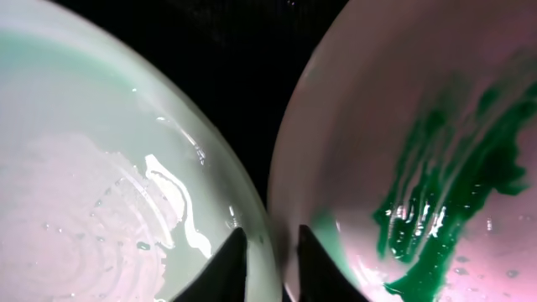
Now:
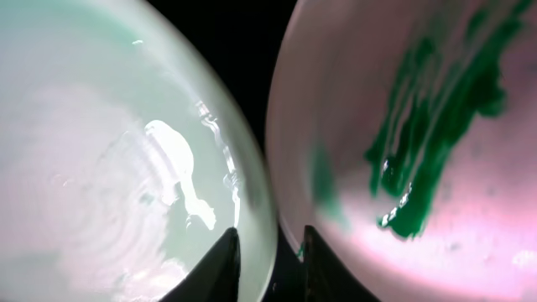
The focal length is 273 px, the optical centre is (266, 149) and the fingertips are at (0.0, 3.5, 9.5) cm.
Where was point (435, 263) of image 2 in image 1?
out of view
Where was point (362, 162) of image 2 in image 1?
[370, 221]
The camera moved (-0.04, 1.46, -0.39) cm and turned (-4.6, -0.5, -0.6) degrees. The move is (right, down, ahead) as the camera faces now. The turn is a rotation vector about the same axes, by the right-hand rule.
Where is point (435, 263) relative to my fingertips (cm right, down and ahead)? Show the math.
In image 1: out of view, so can't triangulate
Estimated depth ≈ 10.8 cm
Right of the camera = (x - centre x) × depth / focal length = (435 - 266) × 10.8 / 273 = 6.7 cm
Down from the camera = (y - centre y) × depth / focal length = (263 - 149) × 10.8 / 273 = 4.5 cm
From the fingertips = (right, down, depth) - fingertips = (6.7, 4.5, 10.8) - (0.0, 3.5, 9.5) = (6.7, 1.0, 1.3) cm
Would the fingertips close on that exact spot? no
